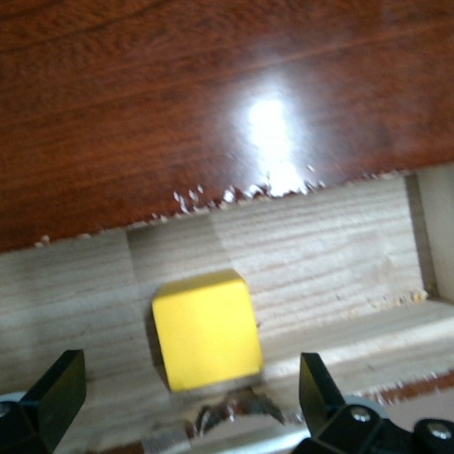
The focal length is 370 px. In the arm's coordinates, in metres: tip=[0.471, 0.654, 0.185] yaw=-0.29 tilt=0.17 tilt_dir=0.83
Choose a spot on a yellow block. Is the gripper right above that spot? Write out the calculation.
Yellow block: pixel (203, 312)
Spot straight below the gripper: (194, 346)
Error right in the picture ~ 0.005 m
Error up in the picture ~ 0.017 m
Picture right, in the arm's axes = (cos(yaw), sin(yaw)) = (cos(-0.29), sin(-0.29)) = (0.958, -0.286)
Picture up, in the arm's axes = (-sin(yaw), cos(yaw)) = (0.286, 0.958)
Move = error right * picture right + error up * picture up = 0.005 * (0.958, -0.286) + 0.017 * (0.286, 0.958) = (0.010, 0.015) m
Target = tip + move = (0.471, 0.654) + (0.010, 0.015) = (0.481, 0.669) m
Length of the move = sqrt(0.010**2 + 0.015**2) = 0.018 m
Lined up (within 0.02 m)? 0.018 < 0.02, so yes
